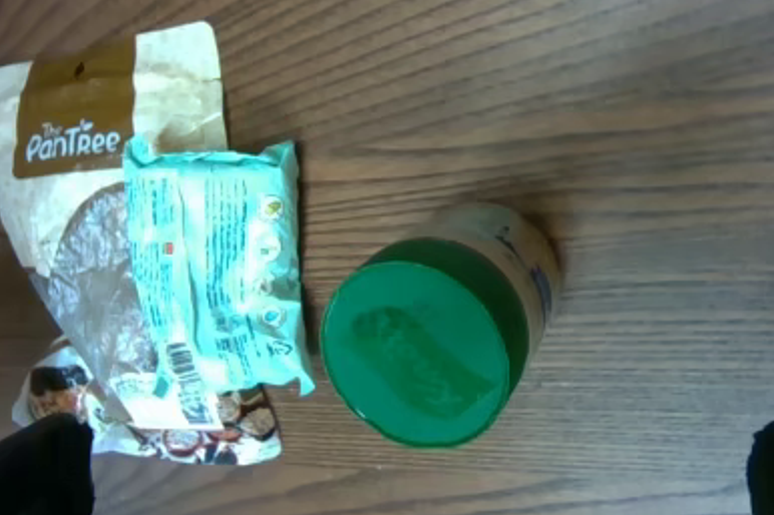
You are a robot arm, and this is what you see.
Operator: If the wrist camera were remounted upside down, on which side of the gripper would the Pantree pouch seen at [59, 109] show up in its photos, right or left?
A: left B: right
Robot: B
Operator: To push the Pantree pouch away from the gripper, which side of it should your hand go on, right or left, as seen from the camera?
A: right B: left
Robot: A
